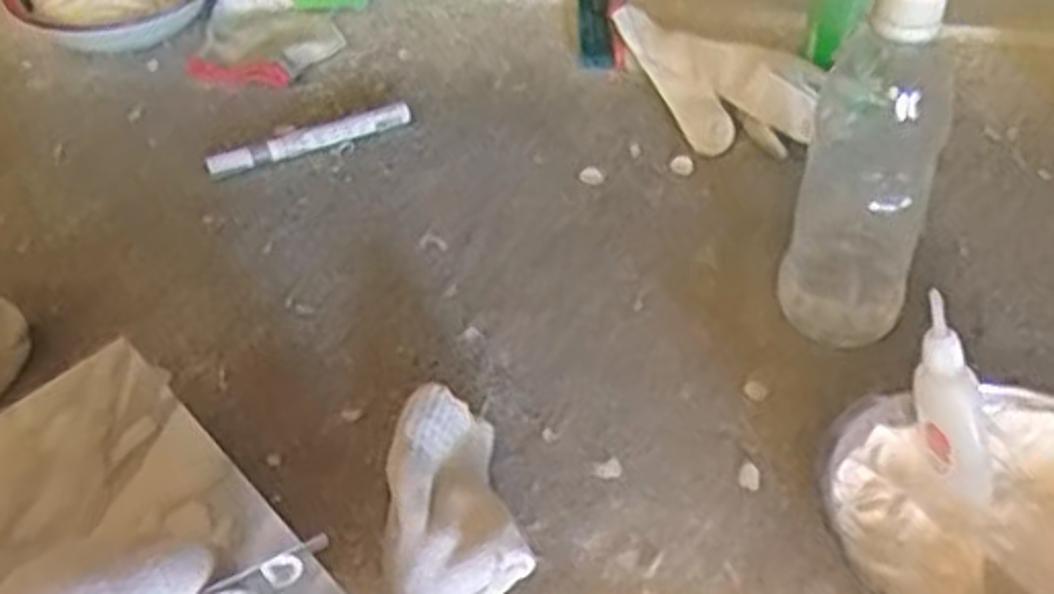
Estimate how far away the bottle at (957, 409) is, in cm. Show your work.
Edge pixels: (933, 287), (964, 499)
Real size across the view ~ 9.4 cm
Size in pixels = sqrt((964 - 933)**2 + (499 - 287)**2) = 214 px
Focal length ~ 1180 px
Depth = focal length * real size / size in pixels = 1180 * 9.4 / 214 = 51.8 cm
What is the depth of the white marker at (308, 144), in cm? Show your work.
Edge pixels: (205, 169), (411, 112)
Real size across the view ~ 14.5 cm
Size in pixels = sqrt((411 - 205)**2 + (169 - 112)**2) = 214 px
Depth = focal length * real size / size in pixels = 1180 * 14.5 / 214 = 80.0 cm
